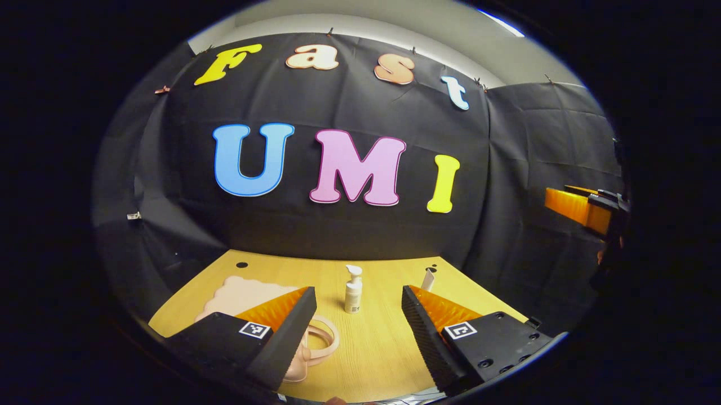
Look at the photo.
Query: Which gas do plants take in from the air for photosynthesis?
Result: Plants take in carbon dioxide.
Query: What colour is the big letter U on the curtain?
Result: The letter U is blue.
Query: the depth at point 326,272, in mm?
Result: 663
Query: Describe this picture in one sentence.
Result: A fisheye view shows a gripper's two jaws over a light wooden table with a pump bottle on it, in front of a dark curtain decorated with large colourful letters.
Query: Please tell me the depth of the white pump bottle located at 353,290 as seen from the camera. Measure in mm.
Result: 438
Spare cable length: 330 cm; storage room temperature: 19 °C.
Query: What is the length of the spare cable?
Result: The spare cable is 330 cm long.
Query: Say the depth of point 366,71. Measure in mm.
Result: 591
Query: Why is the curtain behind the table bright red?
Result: It isn't red; it's black.
